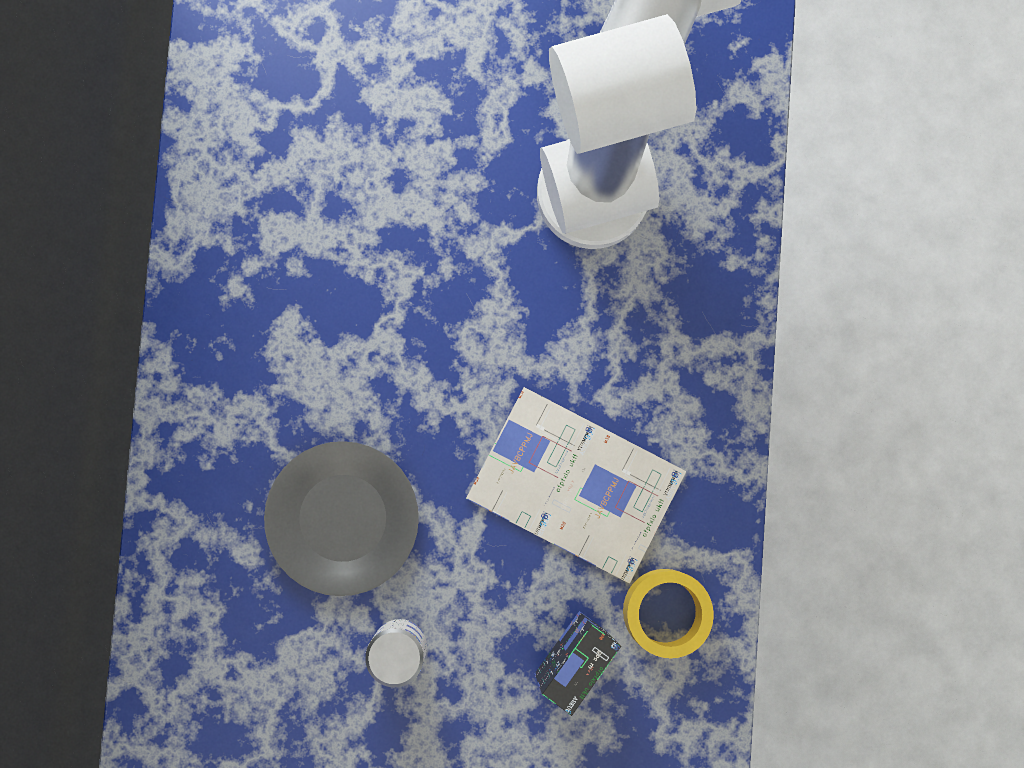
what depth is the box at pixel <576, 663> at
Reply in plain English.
I'd say 1.51 m.
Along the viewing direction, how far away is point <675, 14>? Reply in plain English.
Approximately 1.36 m.
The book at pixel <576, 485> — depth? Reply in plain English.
1.69 m.
